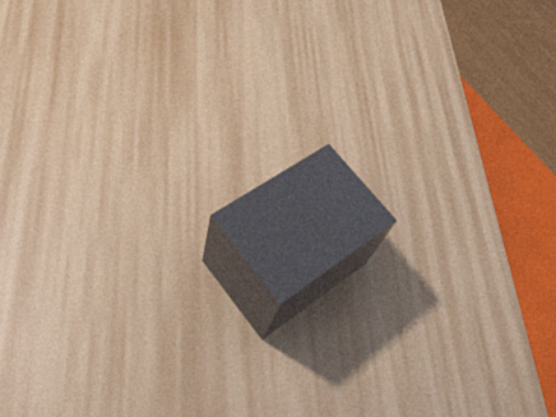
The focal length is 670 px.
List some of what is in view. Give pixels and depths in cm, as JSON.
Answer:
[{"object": "block", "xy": [293, 239], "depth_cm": 21.7}]

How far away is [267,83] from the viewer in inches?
11.51

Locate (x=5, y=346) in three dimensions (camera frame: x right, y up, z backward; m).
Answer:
(-0.089, -0.045, -0.224)

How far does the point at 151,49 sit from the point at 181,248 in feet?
0.31

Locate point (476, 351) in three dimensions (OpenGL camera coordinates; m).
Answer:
(0.074, -0.053, -0.251)

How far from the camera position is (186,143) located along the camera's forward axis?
271 mm

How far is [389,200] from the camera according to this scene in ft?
0.90

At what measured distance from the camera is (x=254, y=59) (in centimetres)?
29.8

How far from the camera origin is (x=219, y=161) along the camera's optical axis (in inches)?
10.63

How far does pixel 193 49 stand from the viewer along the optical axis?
294 millimetres

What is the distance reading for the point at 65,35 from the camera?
286mm

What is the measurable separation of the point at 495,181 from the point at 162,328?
155mm

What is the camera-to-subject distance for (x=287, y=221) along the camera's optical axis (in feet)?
0.72
